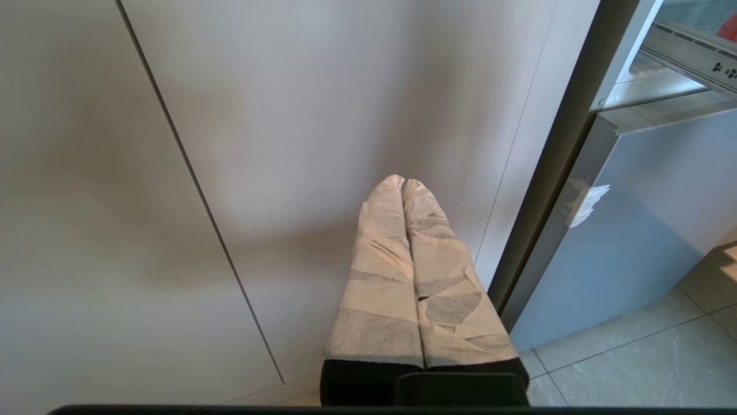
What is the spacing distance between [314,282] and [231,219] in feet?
0.704

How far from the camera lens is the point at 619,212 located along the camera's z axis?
0.673m

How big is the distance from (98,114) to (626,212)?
80.4cm

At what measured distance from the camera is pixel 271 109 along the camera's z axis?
415mm

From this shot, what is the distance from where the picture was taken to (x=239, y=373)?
2.669 feet

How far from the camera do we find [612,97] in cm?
55.8

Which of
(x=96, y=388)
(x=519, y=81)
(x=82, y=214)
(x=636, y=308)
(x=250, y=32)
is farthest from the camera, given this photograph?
(x=636, y=308)

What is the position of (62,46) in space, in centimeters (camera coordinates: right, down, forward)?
(-25.2, -13.5, 31.6)

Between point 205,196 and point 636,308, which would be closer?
point 205,196

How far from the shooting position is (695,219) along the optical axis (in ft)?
2.662

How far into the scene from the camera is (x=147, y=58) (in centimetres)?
34.1

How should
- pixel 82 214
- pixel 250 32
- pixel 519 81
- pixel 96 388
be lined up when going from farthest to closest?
1. pixel 96 388
2. pixel 519 81
3. pixel 82 214
4. pixel 250 32

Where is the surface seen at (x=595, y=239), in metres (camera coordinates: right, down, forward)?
(0.440, 0.057, 0.718)

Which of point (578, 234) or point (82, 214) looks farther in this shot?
point (578, 234)

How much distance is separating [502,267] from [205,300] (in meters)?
0.644

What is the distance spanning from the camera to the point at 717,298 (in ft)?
3.983

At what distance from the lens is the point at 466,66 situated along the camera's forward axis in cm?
45.8

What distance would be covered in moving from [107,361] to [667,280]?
1359 millimetres

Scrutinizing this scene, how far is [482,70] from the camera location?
47.0 cm

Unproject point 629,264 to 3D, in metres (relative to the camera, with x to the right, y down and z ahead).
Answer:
(0.609, 0.126, 0.862)

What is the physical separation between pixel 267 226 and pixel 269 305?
0.203 meters

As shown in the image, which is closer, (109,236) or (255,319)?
(109,236)

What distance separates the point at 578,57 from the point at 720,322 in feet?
3.809
